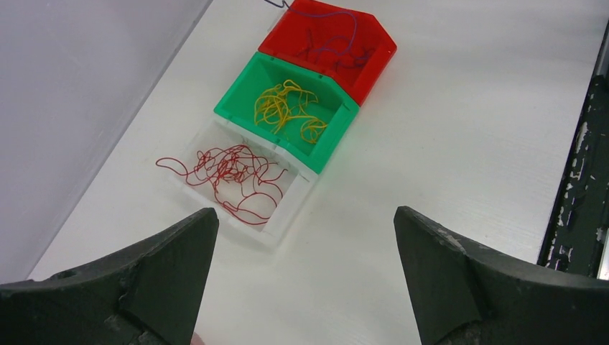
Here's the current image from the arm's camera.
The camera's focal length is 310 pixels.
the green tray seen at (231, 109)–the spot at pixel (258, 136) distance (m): 0.084
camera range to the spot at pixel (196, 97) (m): 0.590
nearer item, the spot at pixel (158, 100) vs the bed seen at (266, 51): Not in the image
